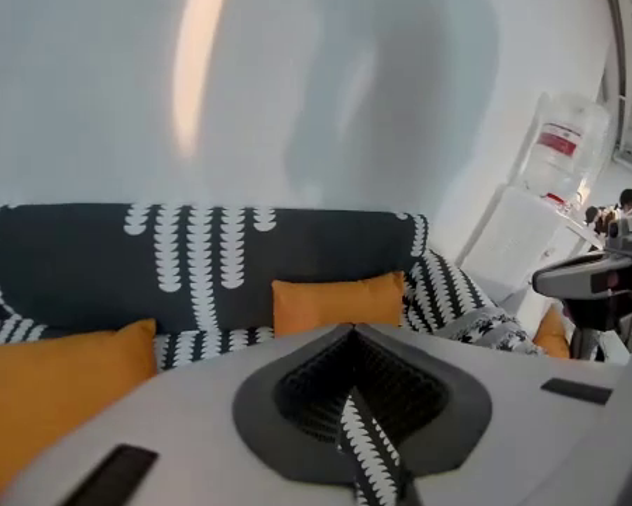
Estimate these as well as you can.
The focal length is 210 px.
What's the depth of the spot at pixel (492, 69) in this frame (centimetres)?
Somewhere near 34.1 cm.

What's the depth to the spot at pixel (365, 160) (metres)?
0.462 m from the camera.

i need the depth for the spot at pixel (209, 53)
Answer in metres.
Roughly 0.248 m.

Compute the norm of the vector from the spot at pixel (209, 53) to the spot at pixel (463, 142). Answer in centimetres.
I get 68.4 cm.

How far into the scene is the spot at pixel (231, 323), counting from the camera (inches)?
Somewhere near 20.0 in.

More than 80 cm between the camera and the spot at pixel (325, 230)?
no

